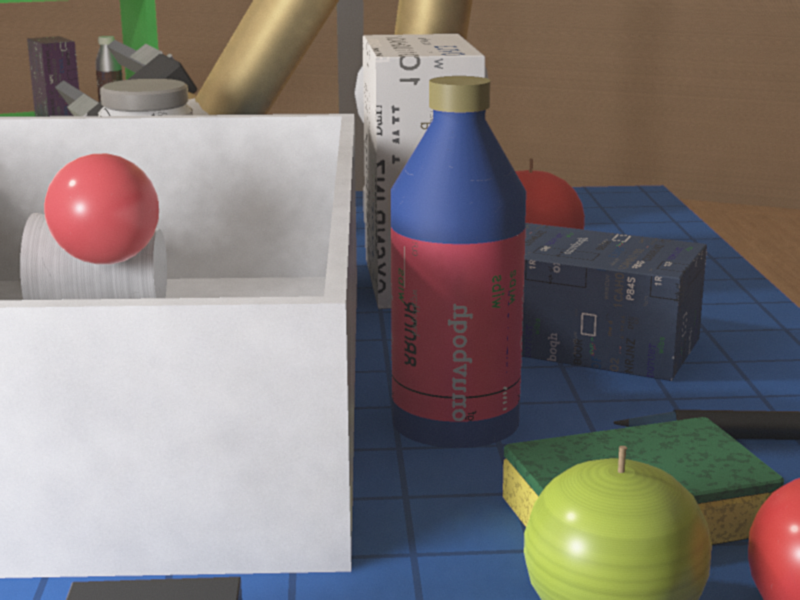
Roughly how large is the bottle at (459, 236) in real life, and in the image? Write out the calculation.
Actual span ≈ 18.7 cm
Opposite edges: (459, 76), (459, 447)
Apparent span = 447 - 76 = 371 px
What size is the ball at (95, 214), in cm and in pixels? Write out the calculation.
Actual span ≈ 6.5 cm
Opposite edges: (62, 248), (141, 169)
Apparent span = √((141 - 62)² + (248 - 169)²) = 112 px
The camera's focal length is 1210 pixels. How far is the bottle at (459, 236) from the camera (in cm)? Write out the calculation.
Depth = focal length · actual span / apparent span = 1210 · 18.7 / 371 = 61.0 cm
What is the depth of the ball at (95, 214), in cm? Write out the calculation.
Depth = focal length · actual span / apparent span = 1210 · 6.5 / 112 = 70.2 cm
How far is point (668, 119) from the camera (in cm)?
382.0
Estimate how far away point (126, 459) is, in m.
0.493
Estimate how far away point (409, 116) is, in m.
0.782
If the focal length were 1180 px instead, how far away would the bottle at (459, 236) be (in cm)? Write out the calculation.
Depth = focal length · actual span / apparent span = 1180 · 18.7 / 371 = 59.5 cm
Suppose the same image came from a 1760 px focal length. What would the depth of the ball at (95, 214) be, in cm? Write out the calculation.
Depth = focal length · actual span / apparent span = 1760 · 6.5 / 112 = 102.1 cm
